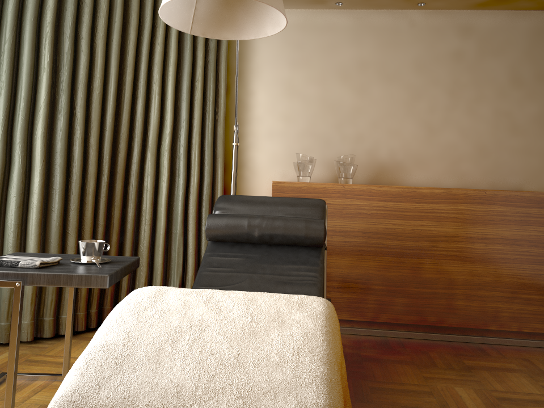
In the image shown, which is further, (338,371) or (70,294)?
(70,294)

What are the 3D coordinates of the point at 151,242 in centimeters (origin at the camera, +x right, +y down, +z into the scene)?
(-76, 24, 318)

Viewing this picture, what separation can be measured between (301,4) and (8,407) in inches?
115

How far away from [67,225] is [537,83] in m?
3.14

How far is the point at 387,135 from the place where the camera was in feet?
11.4

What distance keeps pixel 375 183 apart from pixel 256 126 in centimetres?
92

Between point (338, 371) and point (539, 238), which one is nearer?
point (338, 371)

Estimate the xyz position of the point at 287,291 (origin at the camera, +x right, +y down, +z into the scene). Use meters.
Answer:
(0.06, 0.37, 2.15)

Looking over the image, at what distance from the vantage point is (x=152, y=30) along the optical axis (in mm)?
3072

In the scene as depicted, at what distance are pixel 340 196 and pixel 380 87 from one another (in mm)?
939

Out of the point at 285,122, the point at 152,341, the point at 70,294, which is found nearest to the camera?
the point at 152,341

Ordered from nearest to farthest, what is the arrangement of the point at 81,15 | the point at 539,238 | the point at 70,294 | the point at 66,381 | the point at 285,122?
the point at 66,381 → the point at 70,294 → the point at 81,15 → the point at 539,238 → the point at 285,122

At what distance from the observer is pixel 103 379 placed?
3.67ft

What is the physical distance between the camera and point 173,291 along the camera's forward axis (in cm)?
147

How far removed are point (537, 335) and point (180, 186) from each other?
230 cm

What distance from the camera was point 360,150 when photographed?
3.49 m

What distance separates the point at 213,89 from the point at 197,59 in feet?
0.74

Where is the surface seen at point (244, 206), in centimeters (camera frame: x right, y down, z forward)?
(-14, 1, 254)

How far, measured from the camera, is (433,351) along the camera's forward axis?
281 cm

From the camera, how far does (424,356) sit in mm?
2715

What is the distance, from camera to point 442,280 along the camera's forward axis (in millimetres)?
3023

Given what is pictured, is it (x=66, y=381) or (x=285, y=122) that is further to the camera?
(x=285, y=122)

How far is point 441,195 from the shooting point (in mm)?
3018
